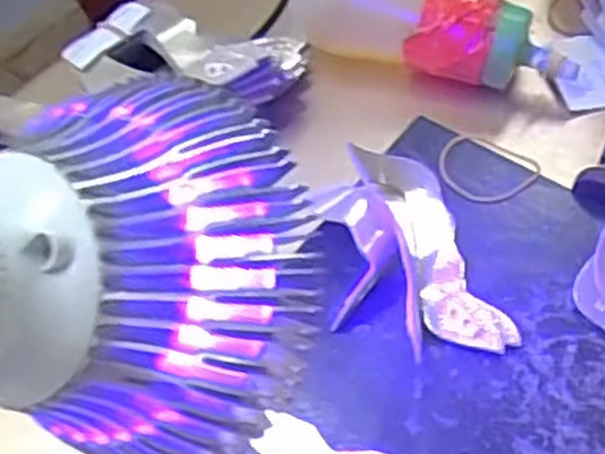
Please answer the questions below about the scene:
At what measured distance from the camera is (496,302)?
1.177 ft

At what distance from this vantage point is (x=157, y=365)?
17.5 cm

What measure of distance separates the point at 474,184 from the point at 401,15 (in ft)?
0.348

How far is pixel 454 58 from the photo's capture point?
1.430 ft

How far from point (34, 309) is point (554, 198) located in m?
0.288

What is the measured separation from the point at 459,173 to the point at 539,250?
5.9 cm

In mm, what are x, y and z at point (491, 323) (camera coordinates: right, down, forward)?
(83, 42, 348)

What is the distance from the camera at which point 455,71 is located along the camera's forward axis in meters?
0.445

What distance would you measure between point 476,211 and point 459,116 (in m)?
0.077

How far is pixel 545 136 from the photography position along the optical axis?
17.07 inches

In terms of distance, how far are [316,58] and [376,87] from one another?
0.038m

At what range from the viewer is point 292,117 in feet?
1.524

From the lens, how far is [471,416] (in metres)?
0.330

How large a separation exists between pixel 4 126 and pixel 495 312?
27.6 cm

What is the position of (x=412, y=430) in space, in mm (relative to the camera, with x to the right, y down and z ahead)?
(45, 84, 329)

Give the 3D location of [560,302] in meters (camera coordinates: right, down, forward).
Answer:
(0.116, 0.033, 0.352)

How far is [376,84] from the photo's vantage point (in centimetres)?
47.1

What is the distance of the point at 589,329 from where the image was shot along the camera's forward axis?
34.3 centimetres
